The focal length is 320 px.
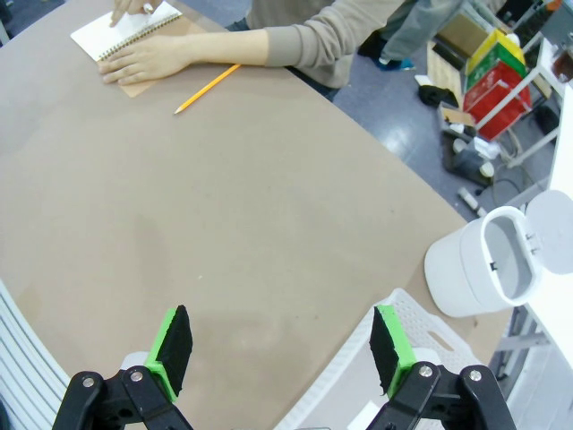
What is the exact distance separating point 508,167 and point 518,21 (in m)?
1.717

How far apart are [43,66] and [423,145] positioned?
1814mm

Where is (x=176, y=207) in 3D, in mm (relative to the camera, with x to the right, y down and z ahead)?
(-152, -21, 431)

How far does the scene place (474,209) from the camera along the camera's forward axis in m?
1.644

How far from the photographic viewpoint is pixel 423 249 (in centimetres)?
48.5

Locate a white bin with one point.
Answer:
(497,263)

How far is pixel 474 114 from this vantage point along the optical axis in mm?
1803

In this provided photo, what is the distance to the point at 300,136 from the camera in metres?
0.509

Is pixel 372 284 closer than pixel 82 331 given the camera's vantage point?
No

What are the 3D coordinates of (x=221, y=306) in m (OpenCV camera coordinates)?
(-0.083, 0.107, 0.400)

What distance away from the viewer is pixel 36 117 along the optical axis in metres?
0.429

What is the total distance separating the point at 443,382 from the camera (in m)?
0.087

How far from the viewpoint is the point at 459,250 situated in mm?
390

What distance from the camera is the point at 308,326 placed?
41.3 centimetres

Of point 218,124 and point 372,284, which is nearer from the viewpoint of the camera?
point 372,284

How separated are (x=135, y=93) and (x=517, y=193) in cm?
222.8

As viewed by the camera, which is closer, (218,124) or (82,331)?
(82,331)

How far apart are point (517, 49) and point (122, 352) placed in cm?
261.2
